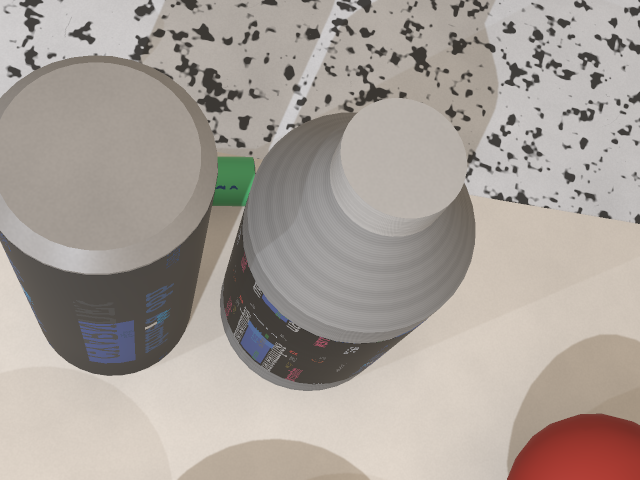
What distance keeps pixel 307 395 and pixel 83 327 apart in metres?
0.106

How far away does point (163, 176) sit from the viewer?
0.205m

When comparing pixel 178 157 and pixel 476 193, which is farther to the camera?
pixel 476 193

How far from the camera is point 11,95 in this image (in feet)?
0.677

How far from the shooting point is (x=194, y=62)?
36.5cm

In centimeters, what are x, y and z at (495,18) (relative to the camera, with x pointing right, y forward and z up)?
(7.5, 39.7, 9.5)

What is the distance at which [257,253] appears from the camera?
0.798 ft

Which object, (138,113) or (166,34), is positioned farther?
(166,34)

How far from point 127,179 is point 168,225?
14 millimetres

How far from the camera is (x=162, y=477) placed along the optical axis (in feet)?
1.030

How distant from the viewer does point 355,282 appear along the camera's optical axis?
0.232m

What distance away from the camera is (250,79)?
0.367m

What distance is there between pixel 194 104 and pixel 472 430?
18.0 centimetres

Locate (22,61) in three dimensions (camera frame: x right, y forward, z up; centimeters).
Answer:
(-11.3, 35.2, 6.8)

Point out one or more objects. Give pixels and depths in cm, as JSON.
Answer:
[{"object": "can", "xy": [106, 207], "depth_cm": 20.1}]

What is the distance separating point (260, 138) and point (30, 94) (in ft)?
0.524

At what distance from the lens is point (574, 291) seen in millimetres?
363

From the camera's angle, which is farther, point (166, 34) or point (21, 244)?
point (166, 34)
